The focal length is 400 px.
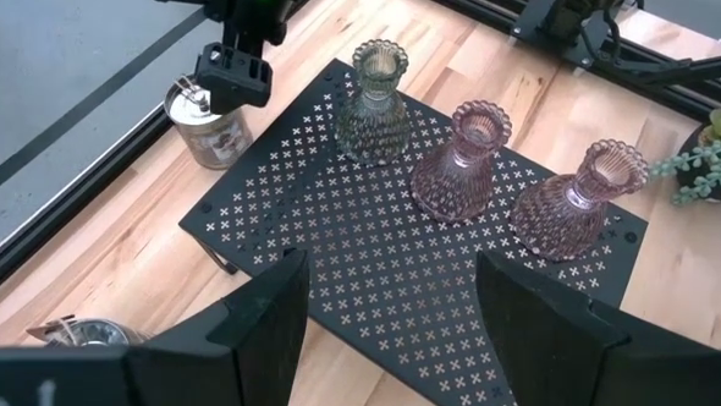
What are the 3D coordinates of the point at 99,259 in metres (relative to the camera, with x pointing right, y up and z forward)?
(-0.290, -0.063, 0.435)

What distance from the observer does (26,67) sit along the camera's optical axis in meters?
1.682

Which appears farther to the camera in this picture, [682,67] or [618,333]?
[682,67]

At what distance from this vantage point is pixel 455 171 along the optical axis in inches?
11.51

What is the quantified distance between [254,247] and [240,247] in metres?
0.011

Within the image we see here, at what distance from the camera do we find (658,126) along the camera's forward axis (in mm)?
546

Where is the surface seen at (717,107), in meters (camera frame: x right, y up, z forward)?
(0.493, 0.132, 0.540)

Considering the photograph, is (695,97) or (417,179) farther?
(695,97)

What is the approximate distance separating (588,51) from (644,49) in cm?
10.1

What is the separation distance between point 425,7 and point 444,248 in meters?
0.478

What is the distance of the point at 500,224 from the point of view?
0.323 m

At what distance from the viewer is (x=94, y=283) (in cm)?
42.4

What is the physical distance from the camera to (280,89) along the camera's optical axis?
21.68 inches

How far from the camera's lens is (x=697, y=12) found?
1.907m

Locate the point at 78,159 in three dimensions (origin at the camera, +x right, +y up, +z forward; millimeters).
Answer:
(-1081, 166, 1501)

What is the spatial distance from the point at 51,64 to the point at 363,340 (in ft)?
6.832

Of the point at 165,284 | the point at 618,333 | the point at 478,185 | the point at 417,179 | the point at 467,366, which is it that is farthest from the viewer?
the point at 165,284

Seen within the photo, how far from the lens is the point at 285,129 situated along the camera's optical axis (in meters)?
0.356

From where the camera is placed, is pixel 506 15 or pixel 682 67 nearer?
pixel 682 67

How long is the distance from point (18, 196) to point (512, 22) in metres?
1.705

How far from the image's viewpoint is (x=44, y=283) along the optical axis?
0.422 metres

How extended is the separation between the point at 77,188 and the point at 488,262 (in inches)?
19.96

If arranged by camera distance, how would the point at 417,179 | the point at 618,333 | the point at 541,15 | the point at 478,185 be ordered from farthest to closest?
the point at 541,15, the point at 417,179, the point at 478,185, the point at 618,333
